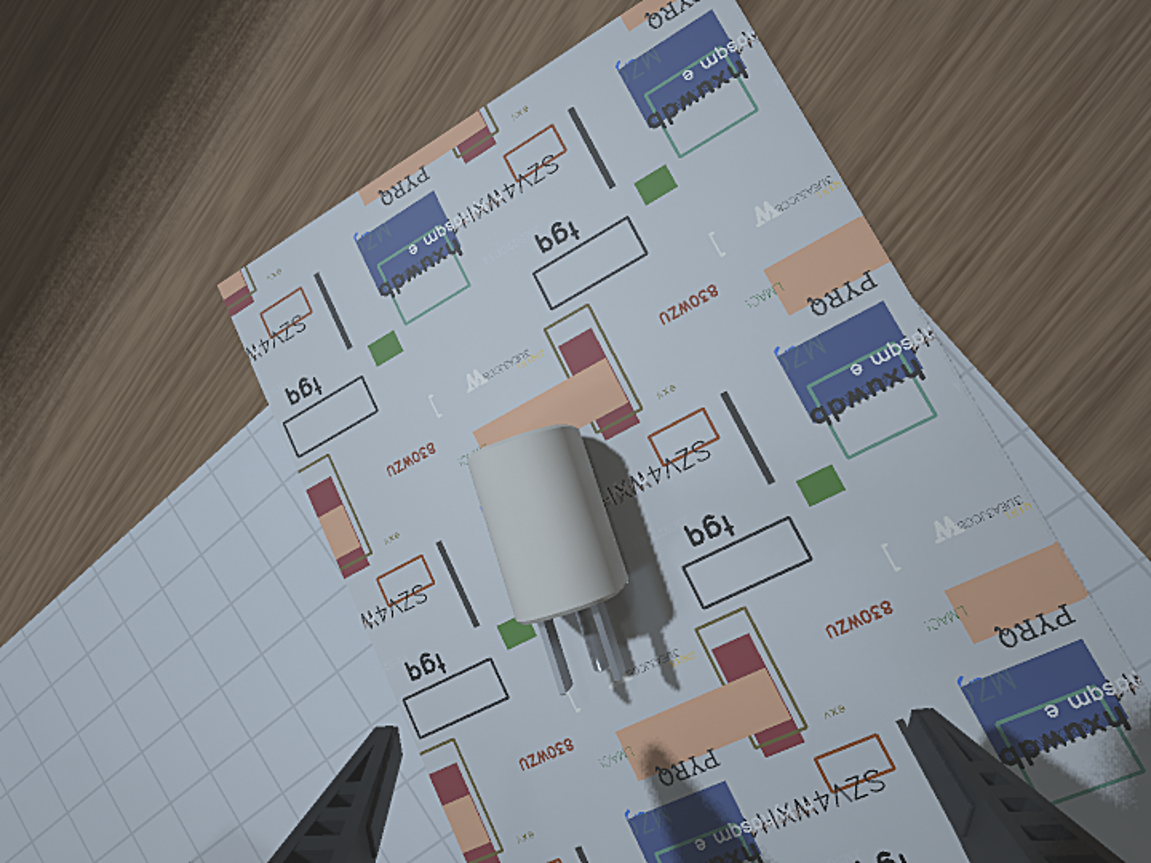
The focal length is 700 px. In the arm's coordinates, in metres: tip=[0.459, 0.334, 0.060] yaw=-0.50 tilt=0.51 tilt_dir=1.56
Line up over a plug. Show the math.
Plug: at (552, 539)
Going straight down, the gripper lands at: (688, 638)
Gap right in the image ≈ -0.025 m
Gap up in the image ≈ 0.026 m
Image right, in the arm's axes = (cos(yaw), sin(yaw)) = (cos(-0.50), sin(-0.50)) = (0.878, -0.479)
Image up, in the arm's axes = (-sin(yaw), cos(yaw)) = (0.479, 0.878)
Move = gap right · image right + gap up · image up = -0.025 · (0.878, -0.479) + 0.026 · (0.479, 0.878) = (-0.009, 0.035) m
Target = tip + move = (0.459, 0.334) + (-0.009, 0.035) = (0.450, 0.369) m
Length of the move = √((-0.009)² + 0.035²) = 0.036 m
Lined up before moving (within 0.02 m)? 0.036 ≥ 0.02, so no
